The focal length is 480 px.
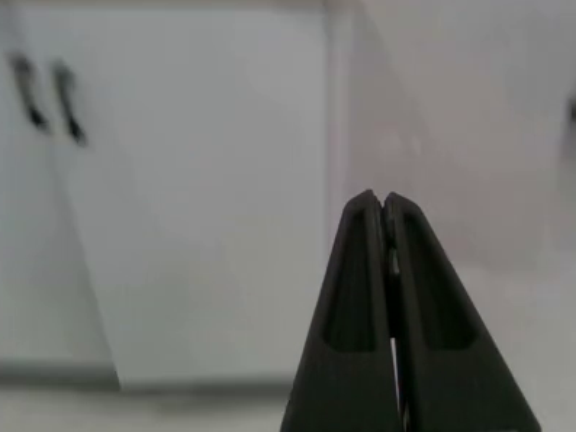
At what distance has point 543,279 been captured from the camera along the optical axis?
1239mm

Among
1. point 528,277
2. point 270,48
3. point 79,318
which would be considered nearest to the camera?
point 270,48

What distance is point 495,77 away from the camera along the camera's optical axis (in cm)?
117.7

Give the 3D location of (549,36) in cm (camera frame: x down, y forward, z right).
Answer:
(-45.2, 111.6, 65.6)

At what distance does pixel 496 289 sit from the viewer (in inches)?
48.13

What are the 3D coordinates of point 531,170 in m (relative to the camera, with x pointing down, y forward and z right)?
(-0.129, 1.261, 0.689)

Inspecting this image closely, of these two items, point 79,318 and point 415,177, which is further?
point 415,177

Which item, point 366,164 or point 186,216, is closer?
point 186,216

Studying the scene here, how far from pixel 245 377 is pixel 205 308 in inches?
6.95

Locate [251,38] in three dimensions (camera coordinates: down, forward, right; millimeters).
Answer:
(-239, 652, -46)

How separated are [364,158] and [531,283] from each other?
578 millimetres

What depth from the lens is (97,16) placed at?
2.235 ft

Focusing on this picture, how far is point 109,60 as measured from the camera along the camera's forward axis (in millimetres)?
695

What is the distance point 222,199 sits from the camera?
758mm

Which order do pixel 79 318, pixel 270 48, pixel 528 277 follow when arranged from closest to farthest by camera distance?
pixel 270 48 < pixel 79 318 < pixel 528 277

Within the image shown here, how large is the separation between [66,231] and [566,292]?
3.874 ft

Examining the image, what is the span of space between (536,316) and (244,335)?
0.743 m

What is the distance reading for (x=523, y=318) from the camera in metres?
1.123

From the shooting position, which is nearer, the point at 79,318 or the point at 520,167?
the point at 79,318

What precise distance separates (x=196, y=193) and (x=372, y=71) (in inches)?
26.63

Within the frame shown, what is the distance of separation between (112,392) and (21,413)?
17.2cm

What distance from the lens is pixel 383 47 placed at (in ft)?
3.909

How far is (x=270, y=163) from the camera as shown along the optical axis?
720 millimetres
